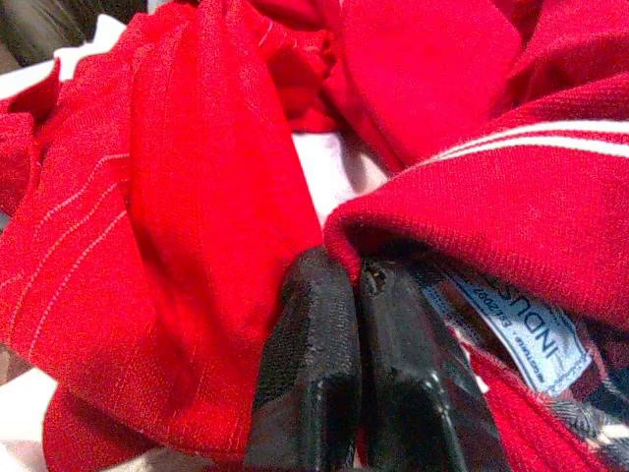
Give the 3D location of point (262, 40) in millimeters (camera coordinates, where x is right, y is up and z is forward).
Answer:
(-20, 68, 138)

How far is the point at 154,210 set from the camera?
10.0cm

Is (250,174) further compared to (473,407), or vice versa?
(250,174)

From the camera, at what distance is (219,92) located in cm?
11.2

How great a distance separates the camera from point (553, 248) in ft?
0.242

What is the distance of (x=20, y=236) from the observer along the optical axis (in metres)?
0.093

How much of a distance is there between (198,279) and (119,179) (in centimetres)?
3.7

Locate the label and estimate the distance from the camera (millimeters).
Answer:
(521, 329), 83 millimeters

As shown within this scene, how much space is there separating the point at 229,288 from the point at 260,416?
38 millimetres

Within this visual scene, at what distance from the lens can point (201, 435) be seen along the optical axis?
0.088 meters

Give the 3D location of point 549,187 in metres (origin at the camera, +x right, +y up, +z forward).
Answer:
(0.045, 0.010, 0.079)

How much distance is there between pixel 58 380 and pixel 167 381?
21 millimetres

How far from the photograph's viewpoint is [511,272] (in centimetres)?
7.3

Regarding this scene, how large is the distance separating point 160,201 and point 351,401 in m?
0.068

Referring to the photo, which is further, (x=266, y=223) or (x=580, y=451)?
(x=266, y=223)

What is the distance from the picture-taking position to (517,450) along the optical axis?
0.073 metres

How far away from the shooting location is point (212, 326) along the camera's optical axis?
3.61 inches

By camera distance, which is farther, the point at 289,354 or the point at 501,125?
the point at 501,125
